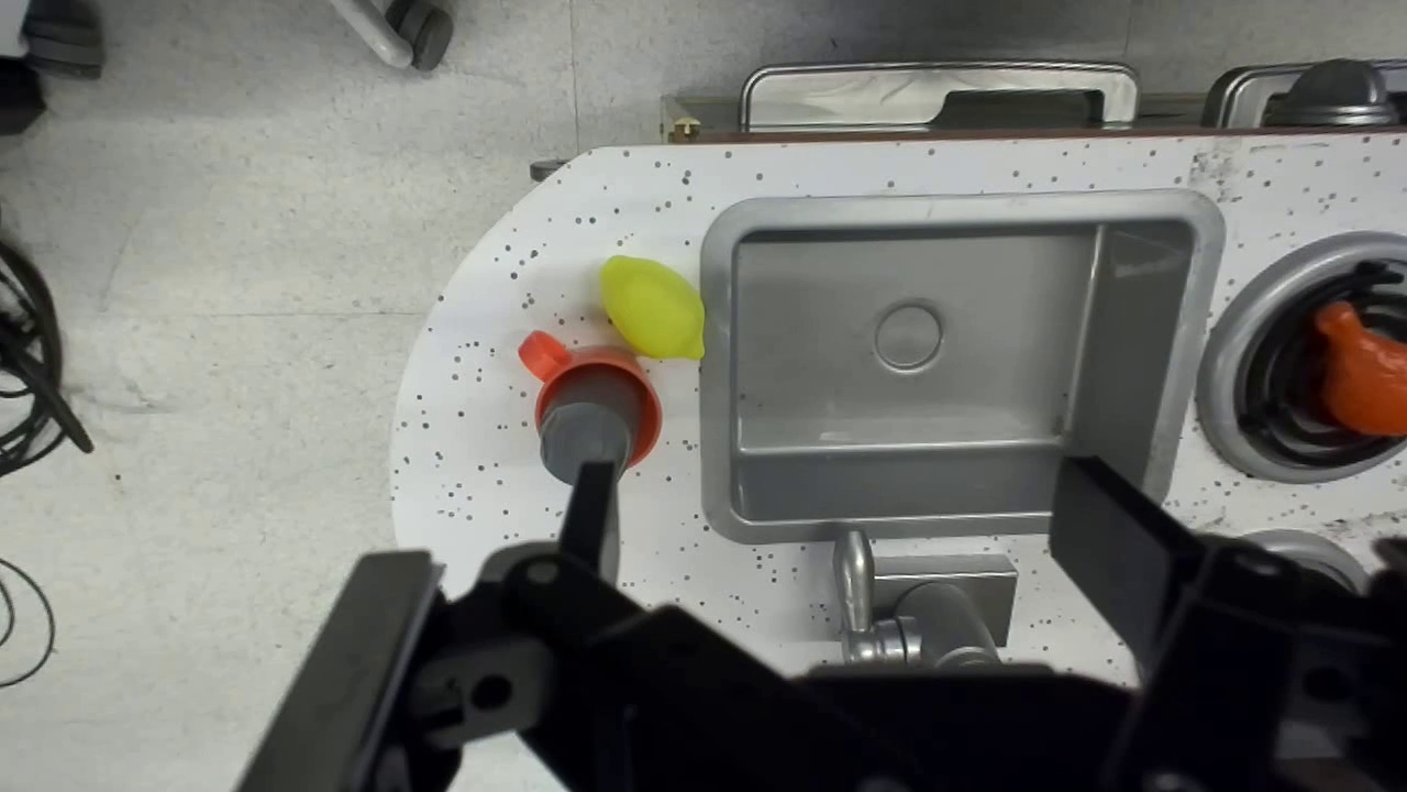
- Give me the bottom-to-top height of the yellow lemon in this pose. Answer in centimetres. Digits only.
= 3.1
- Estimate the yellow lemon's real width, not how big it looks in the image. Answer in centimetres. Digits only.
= 4.4
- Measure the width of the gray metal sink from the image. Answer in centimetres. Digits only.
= 24.9
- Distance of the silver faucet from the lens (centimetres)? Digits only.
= 41.3
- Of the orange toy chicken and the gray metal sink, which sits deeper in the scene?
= gray metal sink
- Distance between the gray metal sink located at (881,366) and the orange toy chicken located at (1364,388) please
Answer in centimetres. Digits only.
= 22.7
